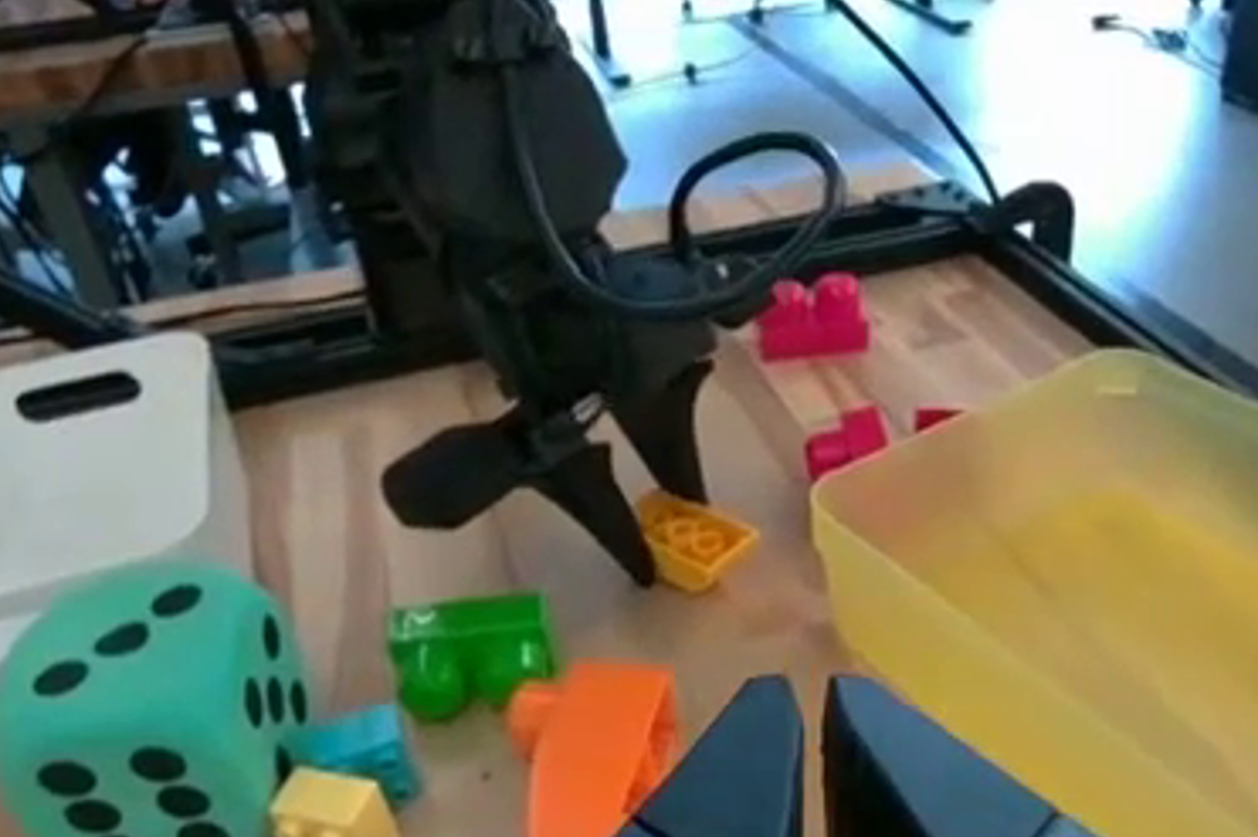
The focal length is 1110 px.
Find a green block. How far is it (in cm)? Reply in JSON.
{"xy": [469, 642], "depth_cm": 43.0}
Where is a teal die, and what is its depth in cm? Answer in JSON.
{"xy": [154, 706], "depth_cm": 34.2}
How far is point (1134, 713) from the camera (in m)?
0.414
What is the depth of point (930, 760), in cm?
8.5
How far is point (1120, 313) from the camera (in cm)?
62.9
